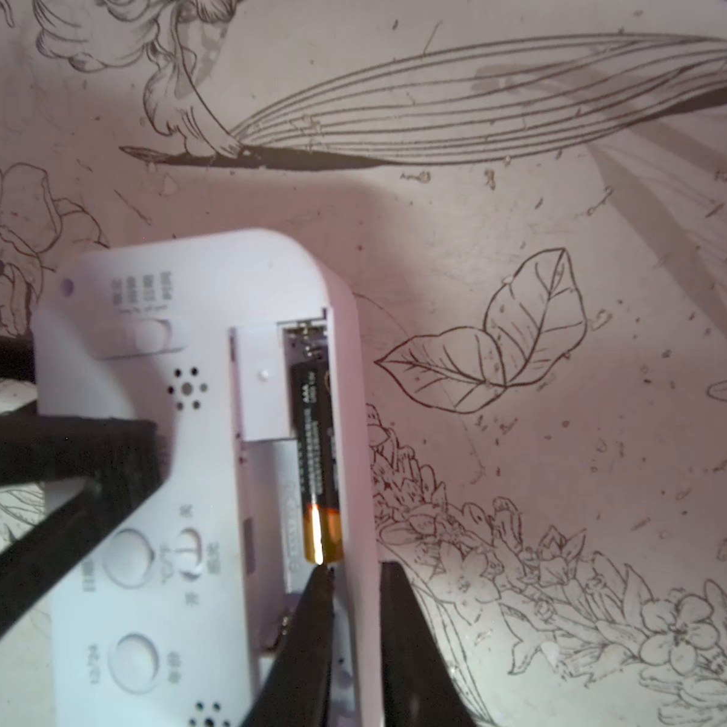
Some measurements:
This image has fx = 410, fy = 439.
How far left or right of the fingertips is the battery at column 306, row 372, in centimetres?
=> left by 1.2
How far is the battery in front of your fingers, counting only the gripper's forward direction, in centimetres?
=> 2.0
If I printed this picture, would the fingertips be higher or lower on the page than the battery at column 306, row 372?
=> lower
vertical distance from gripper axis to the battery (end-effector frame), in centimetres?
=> up by 4.3
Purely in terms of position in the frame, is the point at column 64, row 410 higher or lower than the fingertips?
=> higher
